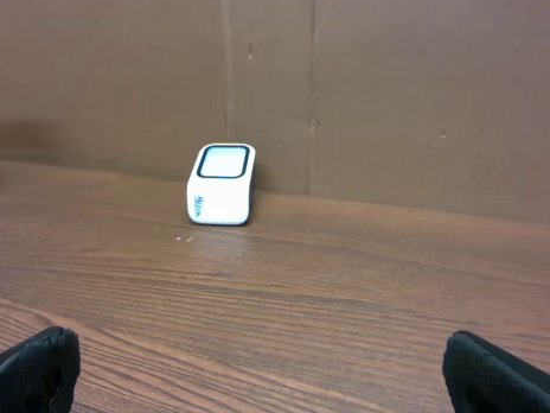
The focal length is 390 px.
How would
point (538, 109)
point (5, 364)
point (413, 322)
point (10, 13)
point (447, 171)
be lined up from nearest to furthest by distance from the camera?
point (5, 364)
point (413, 322)
point (538, 109)
point (447, 171)
point (10, 13)

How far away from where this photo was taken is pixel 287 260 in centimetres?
47.2

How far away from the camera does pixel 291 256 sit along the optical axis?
0.48 metres

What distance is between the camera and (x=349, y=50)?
545 millimetres

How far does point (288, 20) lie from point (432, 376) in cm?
48.6

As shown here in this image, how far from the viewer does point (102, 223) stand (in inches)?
22.15

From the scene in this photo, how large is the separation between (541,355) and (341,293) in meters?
0.18

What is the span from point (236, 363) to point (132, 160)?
55.6 centimetres

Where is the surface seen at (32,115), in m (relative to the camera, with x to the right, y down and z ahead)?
(-0.526, -0.197, 0.811)

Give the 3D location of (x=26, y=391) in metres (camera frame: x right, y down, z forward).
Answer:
(-0.050, 0.037, 0.075)

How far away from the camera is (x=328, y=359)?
331 millimetres

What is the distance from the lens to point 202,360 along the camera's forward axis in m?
0.33

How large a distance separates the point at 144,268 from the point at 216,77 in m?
0.34

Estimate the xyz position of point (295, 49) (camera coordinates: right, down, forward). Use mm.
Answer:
(30, -233, 570)

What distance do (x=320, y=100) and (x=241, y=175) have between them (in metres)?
0.17

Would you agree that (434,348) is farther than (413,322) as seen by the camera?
No

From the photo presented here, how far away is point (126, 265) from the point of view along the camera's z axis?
1.517 feet

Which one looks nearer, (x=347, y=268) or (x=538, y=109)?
(x=347, y=268)

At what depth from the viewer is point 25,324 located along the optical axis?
367 millimetres

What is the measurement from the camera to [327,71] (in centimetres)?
56.8

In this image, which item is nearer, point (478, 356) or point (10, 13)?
point (478, 356)

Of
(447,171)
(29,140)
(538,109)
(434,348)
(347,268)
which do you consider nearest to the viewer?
(434,348)

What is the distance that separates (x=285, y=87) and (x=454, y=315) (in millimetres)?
397
